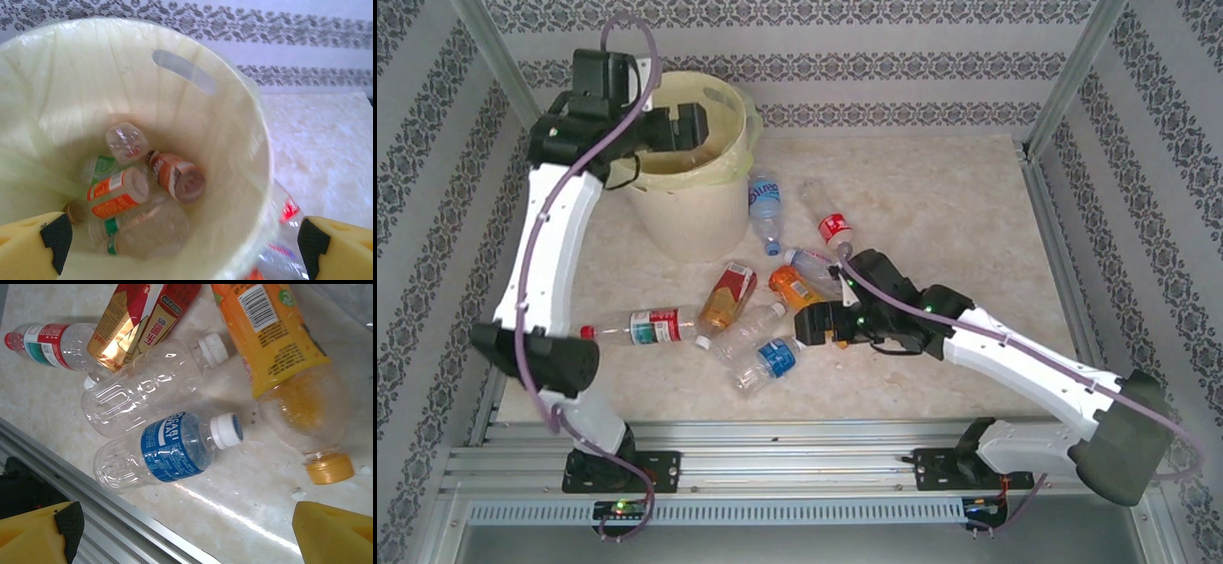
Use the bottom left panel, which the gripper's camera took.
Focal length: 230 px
[INFO] left/right shift for the unlabelled bottle @ (152, 383) (inches): 1.3 to the left
[INFO] the unlabelled bottle @ (152, 383) vertical alignment error from the gripper's centerline, hand camera (inches): 0.5 up
[INFO] the orange bottle @ (286, 360) lateral position vs fingertips (inches): 2.8 to the right
